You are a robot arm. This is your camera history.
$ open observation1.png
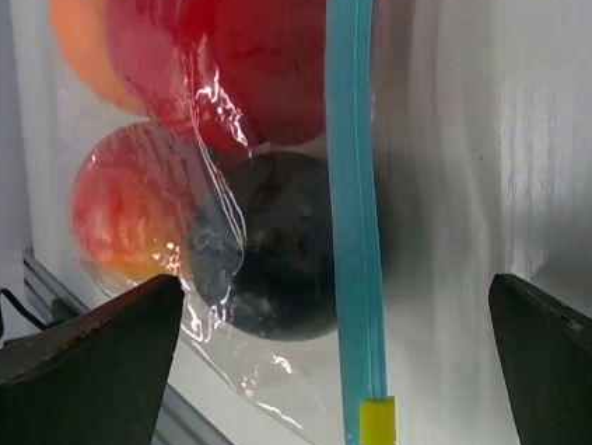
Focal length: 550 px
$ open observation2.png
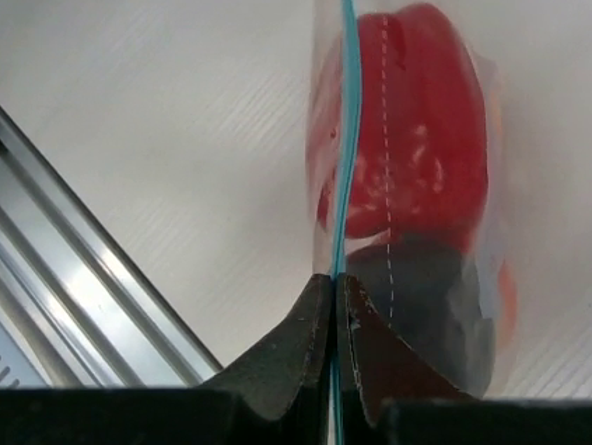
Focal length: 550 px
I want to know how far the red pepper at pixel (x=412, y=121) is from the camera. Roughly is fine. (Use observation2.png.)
0.19 meters
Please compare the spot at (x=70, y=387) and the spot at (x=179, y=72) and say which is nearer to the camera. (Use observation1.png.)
the spot at (x=70, y=387)
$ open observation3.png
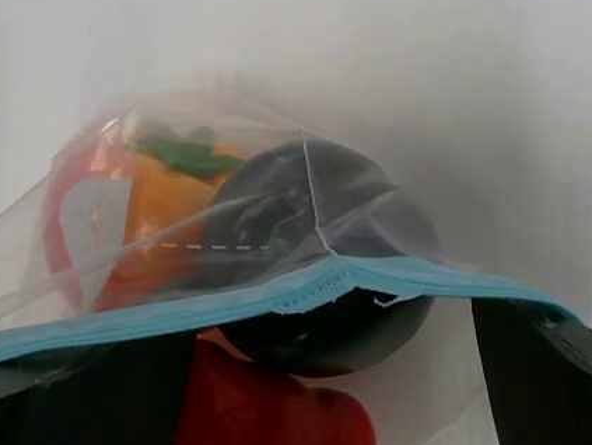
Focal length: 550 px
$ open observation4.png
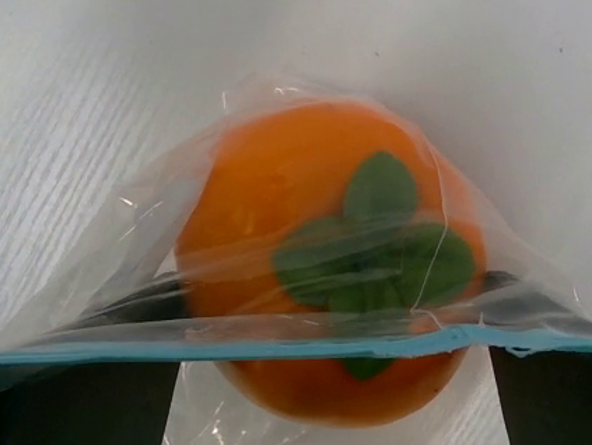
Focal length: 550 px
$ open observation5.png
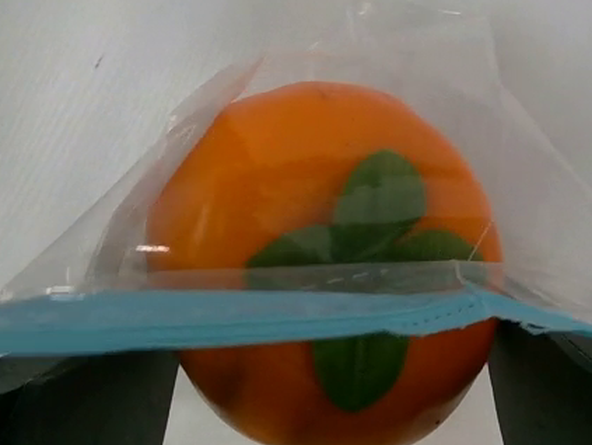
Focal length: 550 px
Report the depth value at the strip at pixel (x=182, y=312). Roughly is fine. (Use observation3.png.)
0.11 meters
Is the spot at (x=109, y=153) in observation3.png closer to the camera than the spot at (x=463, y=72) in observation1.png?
no
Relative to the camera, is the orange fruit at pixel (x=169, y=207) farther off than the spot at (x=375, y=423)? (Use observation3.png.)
no
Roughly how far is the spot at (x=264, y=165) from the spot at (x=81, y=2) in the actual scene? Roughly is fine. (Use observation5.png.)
0.19 meters
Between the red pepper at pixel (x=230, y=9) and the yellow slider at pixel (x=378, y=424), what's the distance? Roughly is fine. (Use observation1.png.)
0.12 meters
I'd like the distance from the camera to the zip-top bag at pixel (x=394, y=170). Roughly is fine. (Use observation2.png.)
0.18 meters
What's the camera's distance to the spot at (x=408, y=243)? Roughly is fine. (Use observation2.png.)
0.18 meters
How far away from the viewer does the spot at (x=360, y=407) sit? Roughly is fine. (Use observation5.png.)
0.11 meters
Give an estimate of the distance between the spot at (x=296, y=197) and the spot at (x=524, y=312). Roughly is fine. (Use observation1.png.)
0.07 meters
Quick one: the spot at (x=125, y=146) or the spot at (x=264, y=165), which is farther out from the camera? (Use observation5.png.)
the spot at (x=125, y=146)
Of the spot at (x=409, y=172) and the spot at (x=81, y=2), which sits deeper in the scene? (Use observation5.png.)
the spot at (x=81, y=2)
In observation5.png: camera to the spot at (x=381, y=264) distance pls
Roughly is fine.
0.11 meters
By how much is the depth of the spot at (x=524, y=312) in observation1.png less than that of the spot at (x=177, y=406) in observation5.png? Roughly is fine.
0.13 meters
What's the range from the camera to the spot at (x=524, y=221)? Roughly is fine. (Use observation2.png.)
0.29 meters
